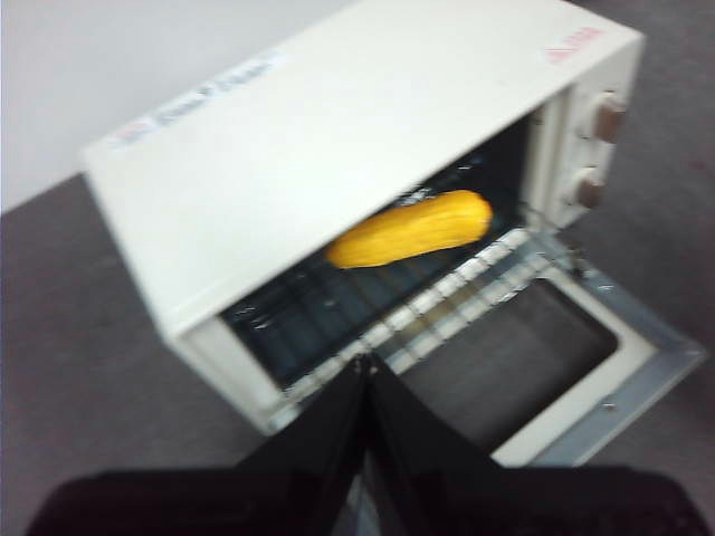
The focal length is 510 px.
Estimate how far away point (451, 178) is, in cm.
42.9
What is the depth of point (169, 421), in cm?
47.0
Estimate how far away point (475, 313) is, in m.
0.474
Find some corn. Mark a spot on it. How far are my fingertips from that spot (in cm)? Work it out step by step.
Where the fingertips would meet: at (369, 390), depth ≈ 12.3 cm
Corn: at (410, 227), depth ≈ 38.2 cm
Ahead = object depth - fingertip depth = 38.2 - 12.3 = 25.9 cm
Right of the fingertips ≈ 3.3 cm
Down from the fingertips ≈ -6.1 cm
Distance = √(ahead² + right² + down²) = √(25.9² + 3.3² + (-6.1)²) = 26.8 cm
